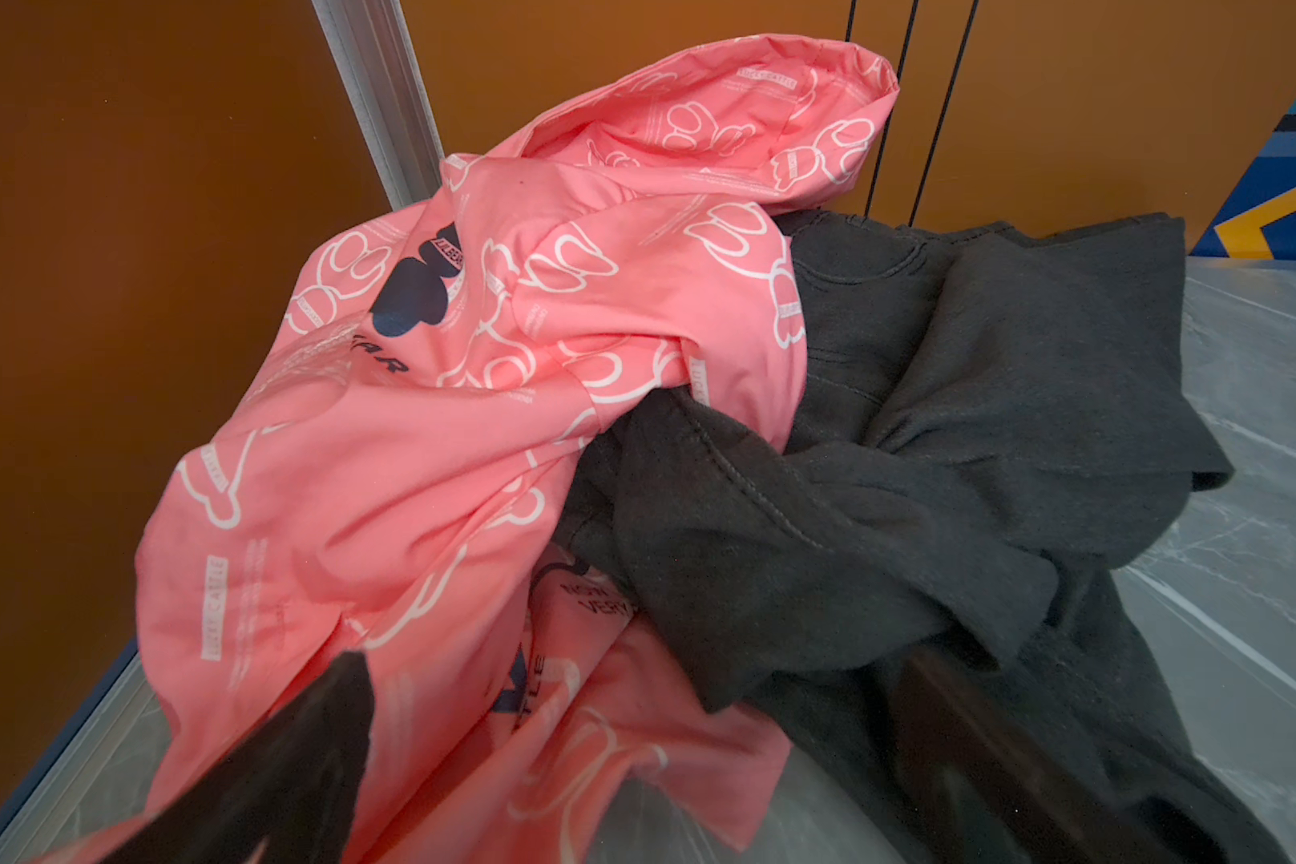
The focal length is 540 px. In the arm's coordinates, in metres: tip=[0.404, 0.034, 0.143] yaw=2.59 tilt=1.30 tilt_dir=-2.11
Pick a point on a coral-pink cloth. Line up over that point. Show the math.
Coral-pink cloth: pixel (354, 525)
Spot straight below the gripper: (648, 772)
Gap right in the picture ≈ -0.084 m
Gap up in the picture ≈ 0.054 m
Picture right, in the arm's axes = (cos(yaw), sin(yaw)) = (cos(2.59), sin(2.59)) = (-0.852, 0.524)
Picture up, in the arm's axes = (-sin(yaw), cos(yaw)) = (-0.524, -0.852)
Move = gap right * picture right + gap up * picture up = -0.084 * (-0.852, 0.524) + 0.054 * (-0.524, -0.852) = (0.043, -0.090) m
Target = tip + move = (0.404, 0.034) + (0.043, -0.090) = (0.447, -0.056) m
Length of the move = sqrt(0.043^2 + (-0.090)^2) = 0.100 m
Lined up before moving (within 0.02 m)? 0.100 >= 0.02, so no
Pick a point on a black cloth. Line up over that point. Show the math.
Black cloth: pixel (1001, 448)
Spot straight below the gripper: (648, 772)
Gap right in the picture ≈ 0.125 m
Gap up in the picture ≈ 0.084 m
Picture right, in the arm's axes = (cos(yaw), sin(yaw)) = (cos(2.59), sin(2.59)) = (-0.852, 0.524)
Picture up, in the arm's axes = (-sin(yaw), cos(yaw)) = (-0.524, -0.852)
Move = gap right * picture right + gap up * picture up = 0.125 * (-0.852, 0.524) + 0.084 * (-0.524, -0.852) = (-0.151, -0.006) m
Target = tip + move = (0.404, 0.034) + (-0.151, -0.006) = (0.253, 0.028) m
Length of the move = sqrt((-0.151)^2 + (-0.006)^2) = 0.151 m
Lined up before moving (within 0.02 m)? 0.151 >= 0.02, so no
